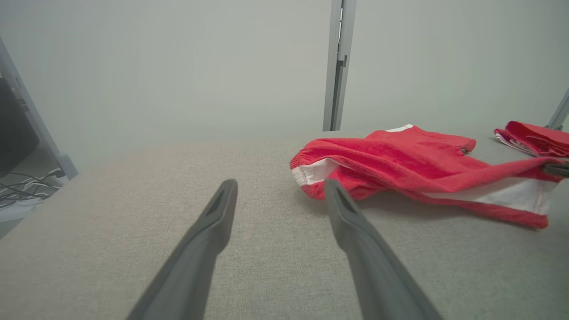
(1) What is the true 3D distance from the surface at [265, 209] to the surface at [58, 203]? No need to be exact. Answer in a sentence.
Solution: The distance separating the surface at [265, 209] and the surface at [58, 203] is roughly 31 centimeters.
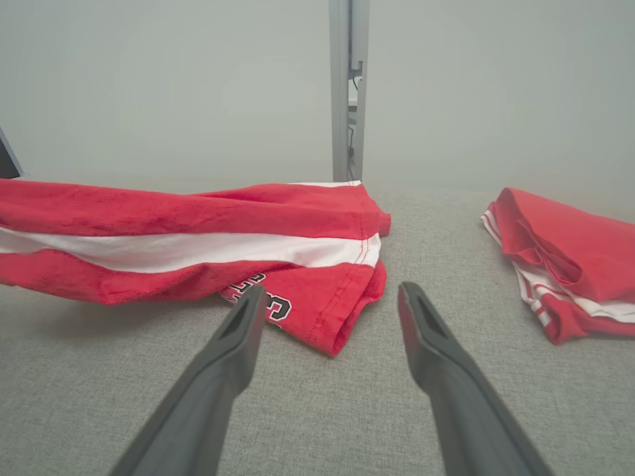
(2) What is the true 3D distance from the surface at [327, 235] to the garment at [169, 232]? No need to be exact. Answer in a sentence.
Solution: The distance separating the surface at [327, 235] and the garment at [169, 232] is roughly 12 centimeters.
